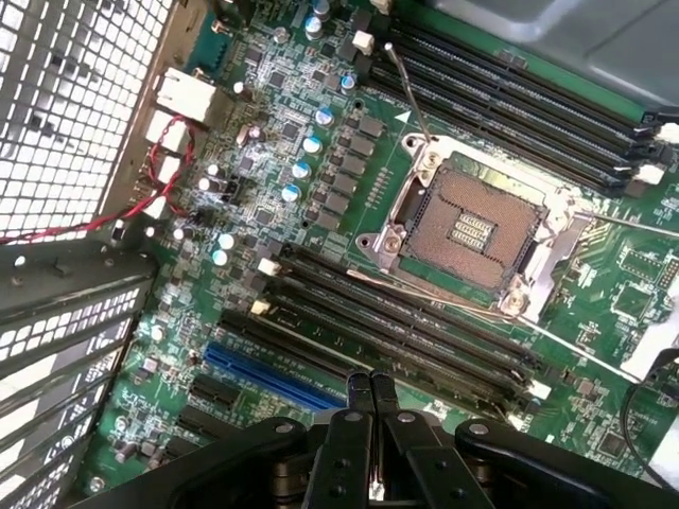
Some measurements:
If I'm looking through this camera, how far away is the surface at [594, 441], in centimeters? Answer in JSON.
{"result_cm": 22.4}
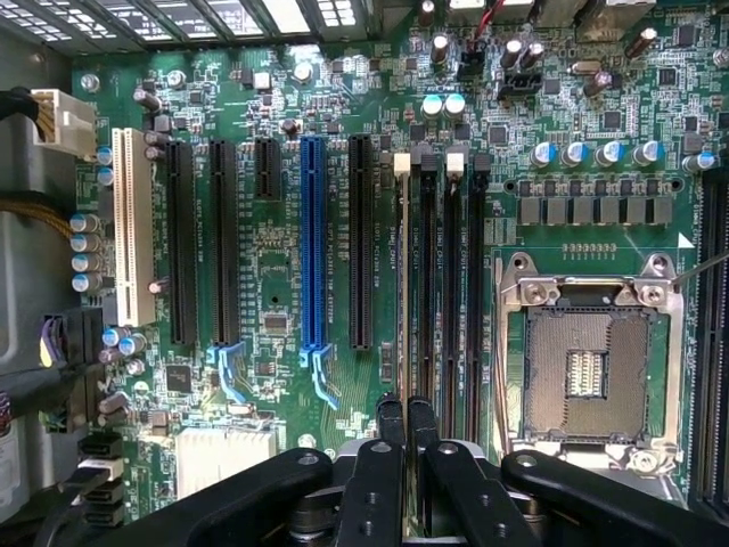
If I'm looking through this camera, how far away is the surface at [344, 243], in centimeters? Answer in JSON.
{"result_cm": 19.8}
